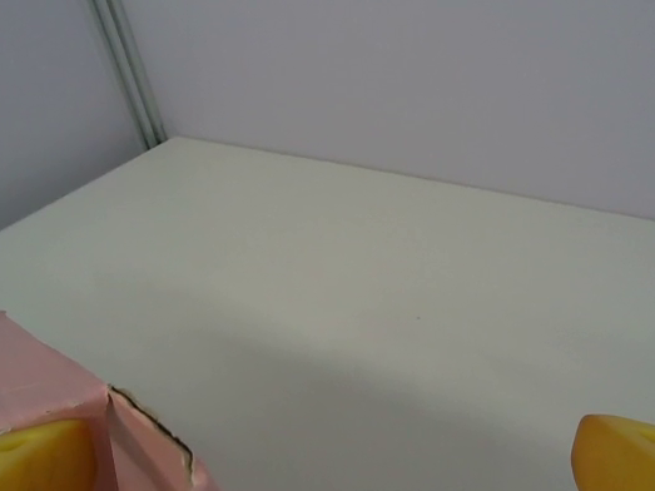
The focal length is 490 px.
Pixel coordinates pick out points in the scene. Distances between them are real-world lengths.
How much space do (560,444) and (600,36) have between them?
0.328 m

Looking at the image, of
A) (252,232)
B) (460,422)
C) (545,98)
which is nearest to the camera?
(460,422)

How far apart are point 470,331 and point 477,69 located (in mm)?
262

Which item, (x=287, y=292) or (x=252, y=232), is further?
(x=252, y=232)

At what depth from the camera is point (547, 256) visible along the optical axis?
443 mm

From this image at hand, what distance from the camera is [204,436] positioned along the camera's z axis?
0.334 m

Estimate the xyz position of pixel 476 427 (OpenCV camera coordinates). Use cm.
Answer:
(9.6, 11.8, 31.2)

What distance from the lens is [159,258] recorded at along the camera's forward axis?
20.59 inches

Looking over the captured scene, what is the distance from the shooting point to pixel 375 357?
37.2cm

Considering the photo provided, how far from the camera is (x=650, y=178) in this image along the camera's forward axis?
0.444 meters

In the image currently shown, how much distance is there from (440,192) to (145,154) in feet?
1.551

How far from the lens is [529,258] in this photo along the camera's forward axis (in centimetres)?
44.3

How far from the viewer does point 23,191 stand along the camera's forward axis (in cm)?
68.8

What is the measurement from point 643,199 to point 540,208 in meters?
0.091

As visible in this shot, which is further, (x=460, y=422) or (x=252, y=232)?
(x=252, y=232)

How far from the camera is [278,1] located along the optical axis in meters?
0.568

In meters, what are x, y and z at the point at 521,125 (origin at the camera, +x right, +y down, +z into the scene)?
(0.193, -0.119, 0.486)

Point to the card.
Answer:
(1, 370)
